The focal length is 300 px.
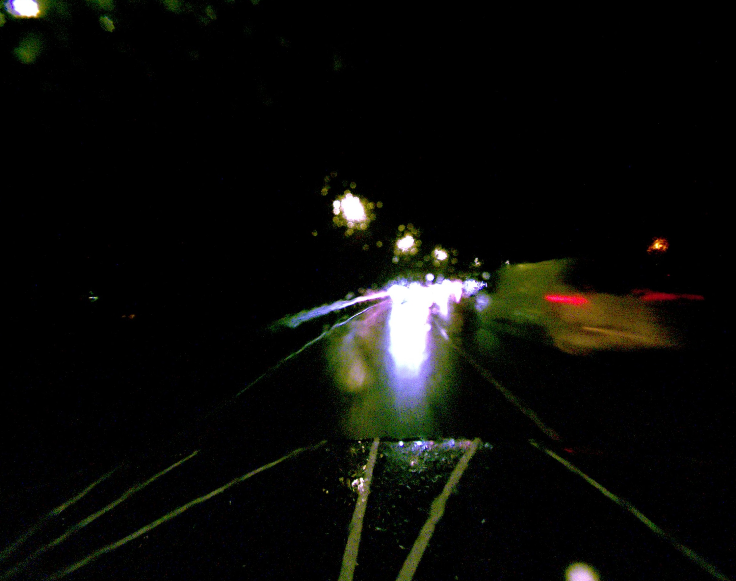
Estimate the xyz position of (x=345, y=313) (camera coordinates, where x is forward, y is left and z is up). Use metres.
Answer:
(17.44, 1.28, -1.34)

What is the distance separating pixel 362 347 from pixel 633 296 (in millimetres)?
5862

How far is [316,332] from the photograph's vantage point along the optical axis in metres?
10.6

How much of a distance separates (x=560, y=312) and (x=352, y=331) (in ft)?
24.5

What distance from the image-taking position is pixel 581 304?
4.22 meters

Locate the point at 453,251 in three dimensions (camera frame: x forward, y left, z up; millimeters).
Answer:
(2178, -629, 285)

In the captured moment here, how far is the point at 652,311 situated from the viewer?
3.57 m

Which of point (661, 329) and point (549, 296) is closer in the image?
point (661, 329)

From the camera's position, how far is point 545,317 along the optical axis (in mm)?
5089

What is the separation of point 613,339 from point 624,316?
33 cm

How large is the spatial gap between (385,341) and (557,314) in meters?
5.00

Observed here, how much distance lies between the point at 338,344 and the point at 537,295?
209 inches

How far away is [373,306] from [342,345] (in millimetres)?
13714

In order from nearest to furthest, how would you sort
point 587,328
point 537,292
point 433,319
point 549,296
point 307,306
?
1. point 587,328
2. point 549,296
3. point 537,292
4. point 433,319
5. point 307,306

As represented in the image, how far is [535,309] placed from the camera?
5480 mm

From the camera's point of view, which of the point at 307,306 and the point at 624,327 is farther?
the point at 307,306

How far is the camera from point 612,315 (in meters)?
3.74

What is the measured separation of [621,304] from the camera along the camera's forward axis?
3.68 meters

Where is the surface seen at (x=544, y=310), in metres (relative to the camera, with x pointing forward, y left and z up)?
(5.19, -3.11, -0.35)

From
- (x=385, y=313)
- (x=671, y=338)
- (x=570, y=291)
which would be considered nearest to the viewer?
(x=671, y=338)

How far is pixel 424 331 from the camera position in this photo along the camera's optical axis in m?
10.5

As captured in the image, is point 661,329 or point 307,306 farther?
point 307,306

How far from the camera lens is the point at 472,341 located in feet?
28.0
